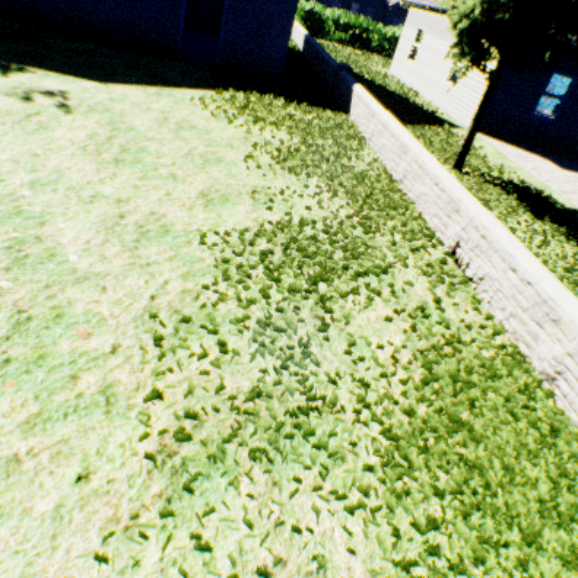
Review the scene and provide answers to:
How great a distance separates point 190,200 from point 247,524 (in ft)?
14.0

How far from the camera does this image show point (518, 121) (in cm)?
1572

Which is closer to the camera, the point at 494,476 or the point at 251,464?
the point at 251,464

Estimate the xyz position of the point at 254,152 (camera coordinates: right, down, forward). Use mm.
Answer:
(-606, -2480, 8250)

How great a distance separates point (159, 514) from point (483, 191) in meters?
9.04

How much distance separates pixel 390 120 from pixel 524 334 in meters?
6.26

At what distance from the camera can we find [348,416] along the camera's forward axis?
382cm

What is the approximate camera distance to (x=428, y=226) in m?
7.35

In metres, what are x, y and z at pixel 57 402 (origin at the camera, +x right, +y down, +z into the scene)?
(-1.55, 0.74, 3.33)

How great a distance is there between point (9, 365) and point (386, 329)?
130 inches

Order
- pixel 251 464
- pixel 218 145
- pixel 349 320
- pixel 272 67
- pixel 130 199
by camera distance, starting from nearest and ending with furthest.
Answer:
pixel 251 464, pixel 349 320, pixel 130 199, pixel 218 145, pixel 272 67

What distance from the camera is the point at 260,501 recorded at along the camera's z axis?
3100 millimetres

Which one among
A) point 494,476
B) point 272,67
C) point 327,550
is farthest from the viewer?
point 272,67

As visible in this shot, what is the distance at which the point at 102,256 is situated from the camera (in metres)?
4.75

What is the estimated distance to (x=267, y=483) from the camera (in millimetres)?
3206

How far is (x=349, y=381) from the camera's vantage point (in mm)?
4144

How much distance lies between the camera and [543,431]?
13.6 feet

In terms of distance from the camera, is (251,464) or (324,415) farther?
(324,415)

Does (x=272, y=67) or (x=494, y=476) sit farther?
(x=272, y=67)

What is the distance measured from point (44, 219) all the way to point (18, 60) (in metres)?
6.49

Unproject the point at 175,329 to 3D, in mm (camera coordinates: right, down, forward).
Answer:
(-963, 326, 4128)

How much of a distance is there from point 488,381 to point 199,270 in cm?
310

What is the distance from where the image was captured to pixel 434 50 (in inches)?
745
